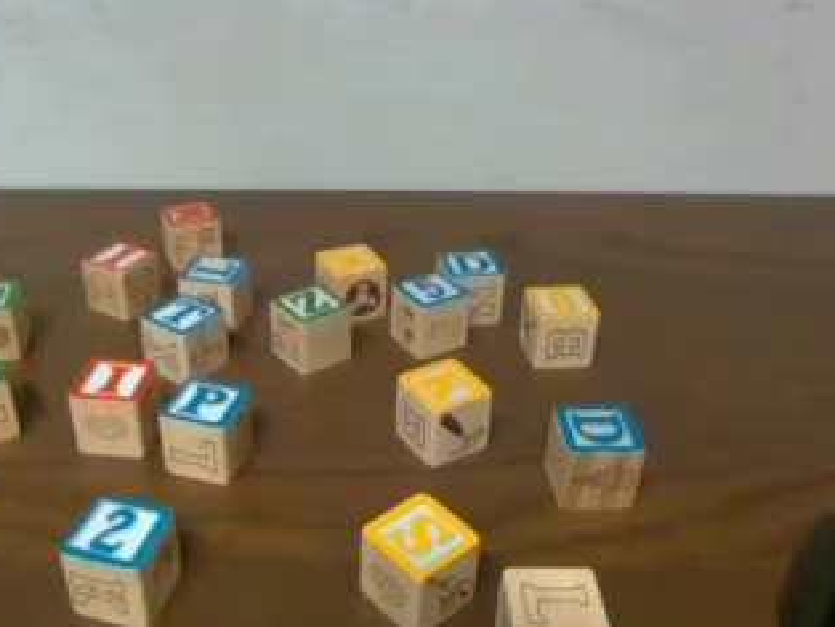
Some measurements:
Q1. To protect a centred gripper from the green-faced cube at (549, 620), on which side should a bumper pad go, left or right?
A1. right

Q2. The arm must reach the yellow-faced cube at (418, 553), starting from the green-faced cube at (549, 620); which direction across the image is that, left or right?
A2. left

